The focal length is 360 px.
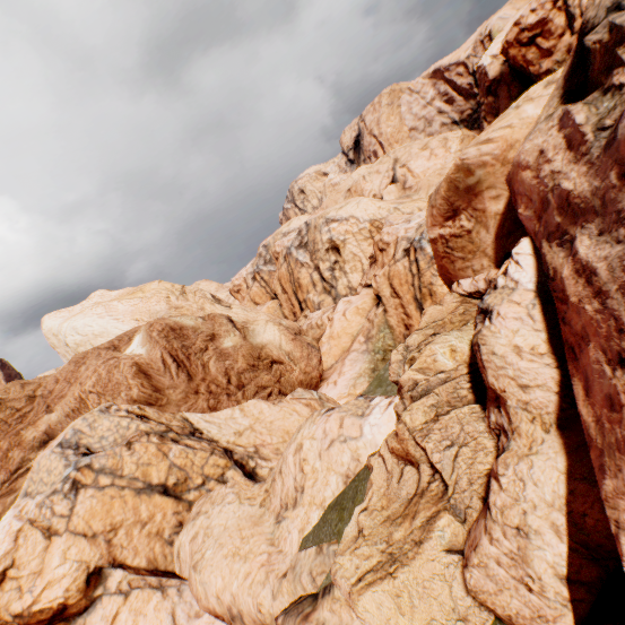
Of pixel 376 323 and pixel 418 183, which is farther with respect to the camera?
pixel 418 183

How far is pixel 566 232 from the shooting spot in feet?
15.9

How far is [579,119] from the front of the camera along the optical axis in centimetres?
454

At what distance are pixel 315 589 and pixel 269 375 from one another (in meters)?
17.9

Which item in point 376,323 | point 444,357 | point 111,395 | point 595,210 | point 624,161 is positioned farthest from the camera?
point 376,323

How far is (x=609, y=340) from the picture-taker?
380 centimetres

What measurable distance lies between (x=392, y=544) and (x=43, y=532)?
14.3 m

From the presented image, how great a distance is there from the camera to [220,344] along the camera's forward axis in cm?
2652

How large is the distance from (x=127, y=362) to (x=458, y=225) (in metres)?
20.3

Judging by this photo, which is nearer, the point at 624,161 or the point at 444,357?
the point at 624,161

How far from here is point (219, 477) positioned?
59.9ft

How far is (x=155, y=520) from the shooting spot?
1588cm

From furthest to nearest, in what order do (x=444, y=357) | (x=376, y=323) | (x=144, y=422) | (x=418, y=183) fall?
(x=418, y=183)
(x=376, y=323)
(x=144, y=422)
(x=444, y=357)

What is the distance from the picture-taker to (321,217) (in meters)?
47.4

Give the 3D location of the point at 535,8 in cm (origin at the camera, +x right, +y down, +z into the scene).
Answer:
(2964, -4057, 4616)

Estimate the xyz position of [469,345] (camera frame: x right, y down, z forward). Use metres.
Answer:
(3.12, 0.63, 7.25)

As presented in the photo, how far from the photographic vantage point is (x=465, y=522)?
621cm

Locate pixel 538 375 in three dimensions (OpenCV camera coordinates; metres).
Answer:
(3.22, 0.88, 5.22)

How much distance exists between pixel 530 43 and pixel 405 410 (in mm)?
63605

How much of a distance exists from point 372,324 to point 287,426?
36.3ft

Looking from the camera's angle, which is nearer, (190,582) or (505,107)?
(190,582)

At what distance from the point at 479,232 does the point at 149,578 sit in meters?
16.2

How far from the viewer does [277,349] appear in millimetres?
29439
